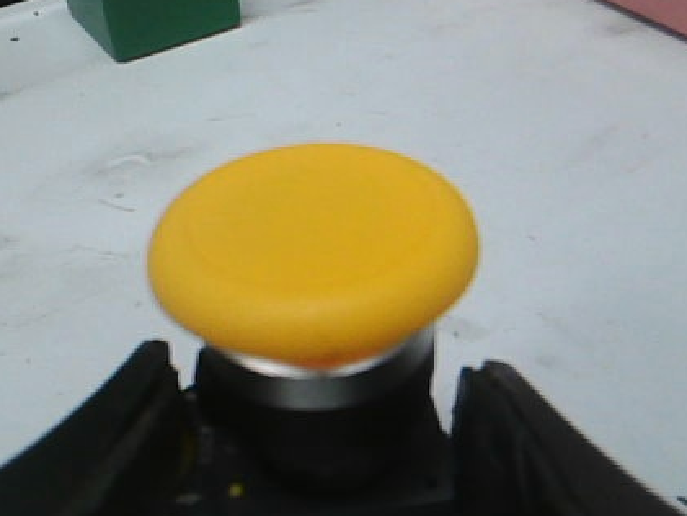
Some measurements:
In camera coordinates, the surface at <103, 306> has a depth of 188 millimetres.
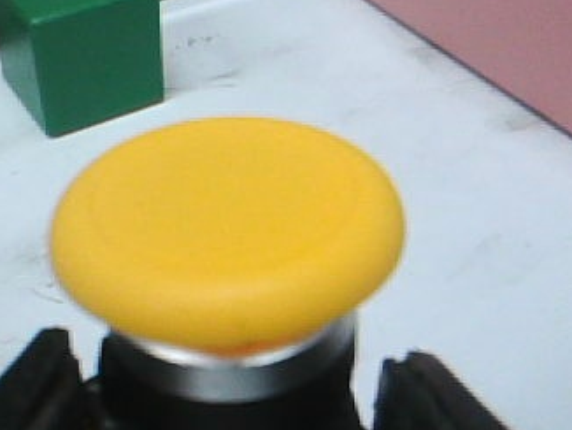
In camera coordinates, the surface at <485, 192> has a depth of 299 millimetres.
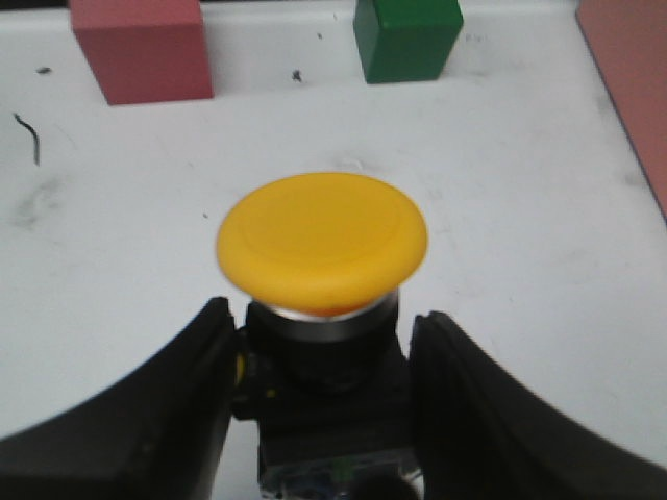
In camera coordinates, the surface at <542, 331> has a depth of 274 millimetres.
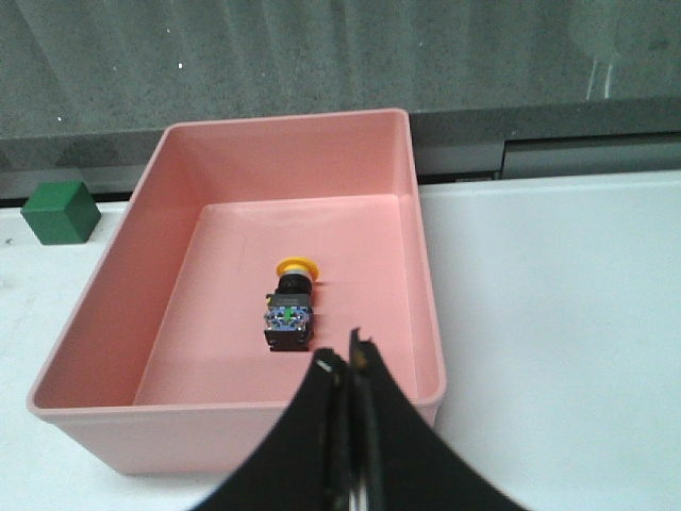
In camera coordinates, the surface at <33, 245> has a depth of 564 millimetres.
